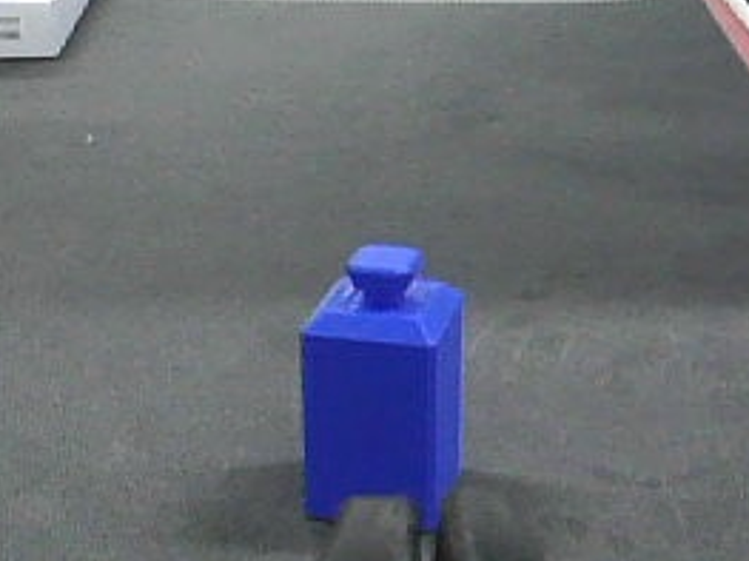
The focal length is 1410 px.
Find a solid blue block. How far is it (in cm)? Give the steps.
Position in the image: (383, 343)
Edges: (302, 385), (458, 388)
Apparent span = √((458 - 302)² + (388 - 385)²) = 156 px
Real span ≈ 5.1 cm
Depth = focal length × real span / apparent span = 1410 × 5.1 / 156 = 46.1 cm
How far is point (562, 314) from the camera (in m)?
0.636
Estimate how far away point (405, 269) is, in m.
0.453
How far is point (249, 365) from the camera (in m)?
0.586
